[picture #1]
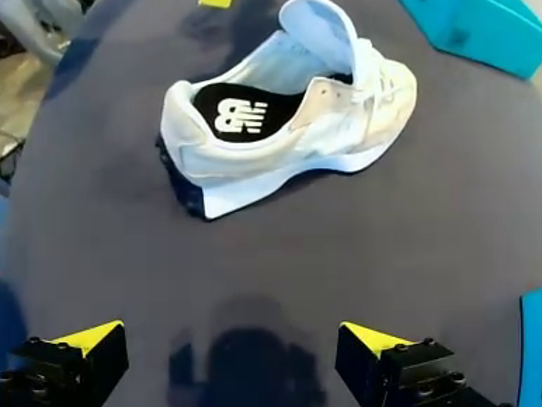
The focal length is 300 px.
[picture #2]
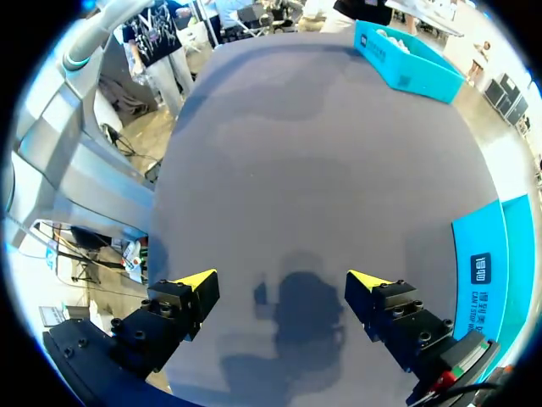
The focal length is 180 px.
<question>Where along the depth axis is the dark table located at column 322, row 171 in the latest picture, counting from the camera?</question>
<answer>Approximately 30.7 centimetres.</answer>
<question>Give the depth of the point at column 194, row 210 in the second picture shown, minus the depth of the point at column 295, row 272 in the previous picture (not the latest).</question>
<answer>5.3 centimetres.</answer>
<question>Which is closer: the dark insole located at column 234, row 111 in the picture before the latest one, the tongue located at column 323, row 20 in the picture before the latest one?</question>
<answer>The tongue.</answer>
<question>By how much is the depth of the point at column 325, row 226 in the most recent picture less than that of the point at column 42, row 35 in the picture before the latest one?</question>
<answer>80.1 centimetres.</answer>
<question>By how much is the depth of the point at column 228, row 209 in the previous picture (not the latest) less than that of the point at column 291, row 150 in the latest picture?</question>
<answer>5.6 centimetres.</answer>
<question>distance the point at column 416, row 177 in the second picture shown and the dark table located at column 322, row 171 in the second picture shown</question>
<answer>Approximately 20.2 centimetres.</answer>
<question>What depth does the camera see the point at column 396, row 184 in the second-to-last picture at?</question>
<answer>Approximately 30.0 centimetres.</answer>
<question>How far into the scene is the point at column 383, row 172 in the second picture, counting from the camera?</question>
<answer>Approximately 29.3 centimetres.</answer>
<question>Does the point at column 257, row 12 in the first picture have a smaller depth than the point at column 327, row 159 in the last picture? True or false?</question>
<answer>False.</answer>
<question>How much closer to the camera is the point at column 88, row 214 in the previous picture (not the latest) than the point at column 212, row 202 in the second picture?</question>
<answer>4.3 centimetres.</answer>
